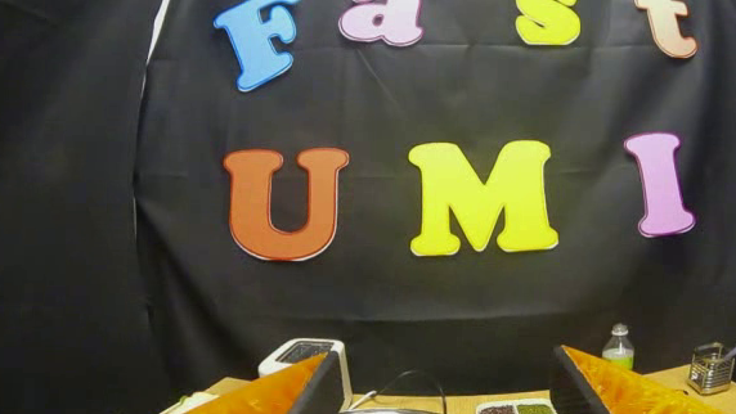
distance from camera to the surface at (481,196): 92 cm
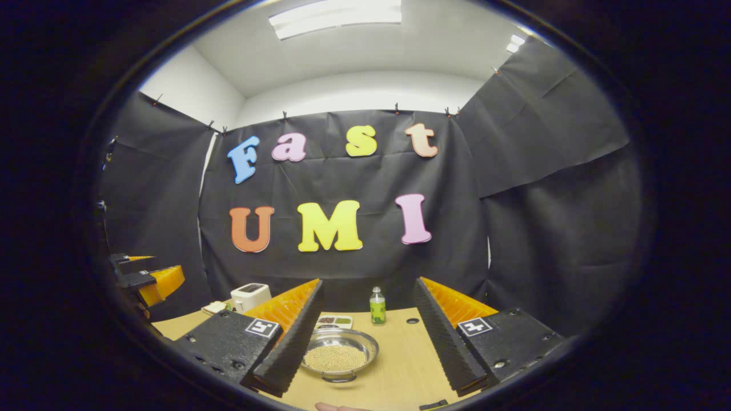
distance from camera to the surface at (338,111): 122 cm
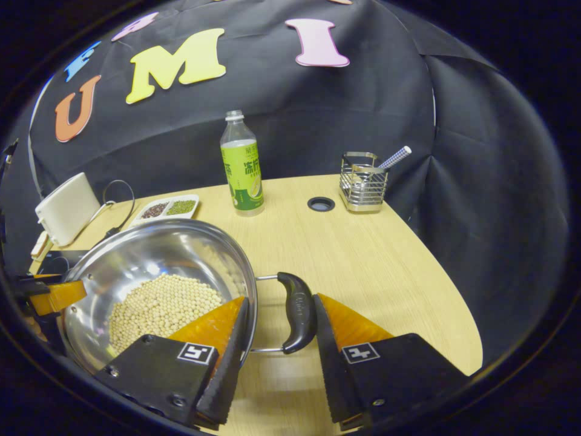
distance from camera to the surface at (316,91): 47 cm
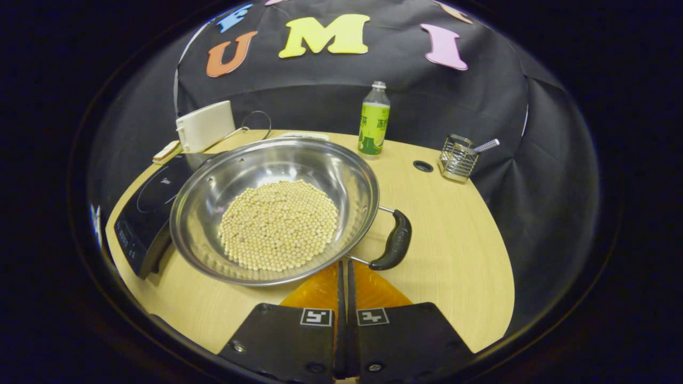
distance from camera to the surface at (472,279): 16 cm
